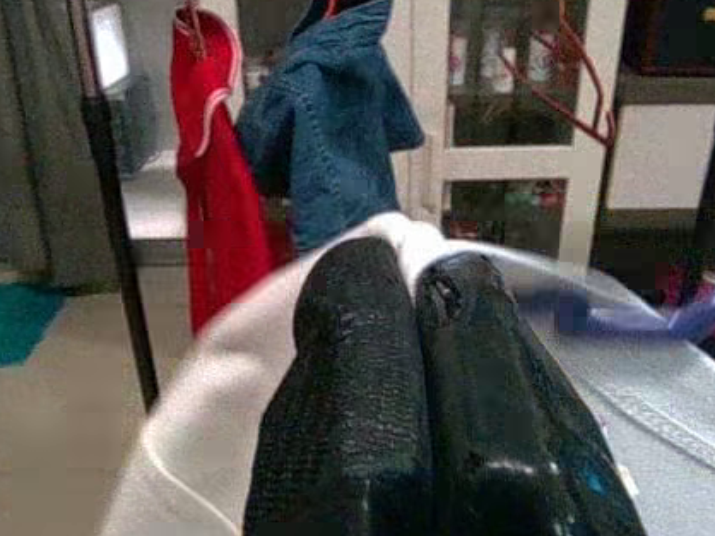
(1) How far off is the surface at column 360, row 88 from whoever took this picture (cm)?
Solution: Around 66.4 centimeters.
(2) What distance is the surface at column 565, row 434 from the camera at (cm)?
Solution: Around 6.5 centimeters.
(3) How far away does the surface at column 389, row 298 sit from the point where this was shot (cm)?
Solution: Around 8.0 centimeters.
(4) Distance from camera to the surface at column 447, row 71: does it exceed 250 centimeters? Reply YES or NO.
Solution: NO.
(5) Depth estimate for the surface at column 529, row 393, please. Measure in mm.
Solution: Around 67 millimeters.
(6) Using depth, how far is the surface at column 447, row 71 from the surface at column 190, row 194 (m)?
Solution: Around 0.574 meters.
